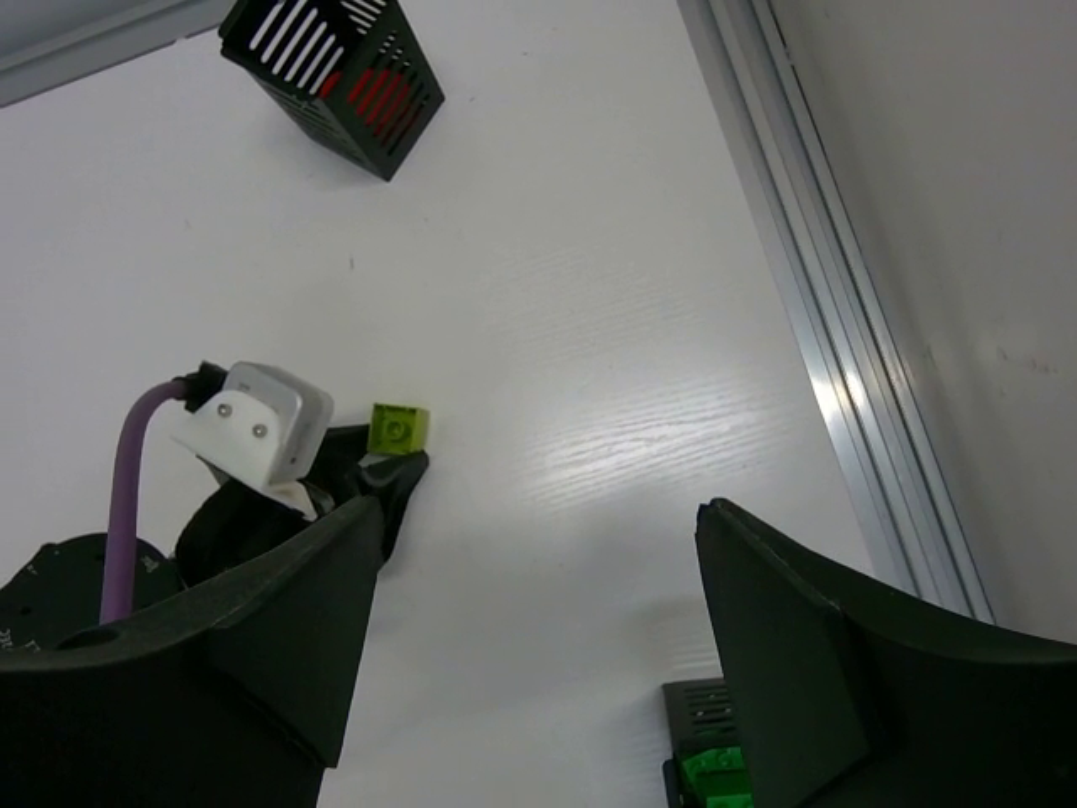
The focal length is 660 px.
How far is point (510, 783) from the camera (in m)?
0.419
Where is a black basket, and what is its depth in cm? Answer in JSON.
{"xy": [357, 113], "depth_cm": 39.6}
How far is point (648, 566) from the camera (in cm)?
42.1
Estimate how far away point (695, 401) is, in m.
0.427
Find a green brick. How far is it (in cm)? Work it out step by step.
Pixel: (397, 428)
Opposite edges: (371, 427), (426, 434)
Span in the image = √((426 − 371)² + (434 − 427)²) = 55 px
Physical span ≈ 3.6 cm
Depth = focal length × physical span / span in the image = 660 × 3.6 / 55 = 43.2 cm
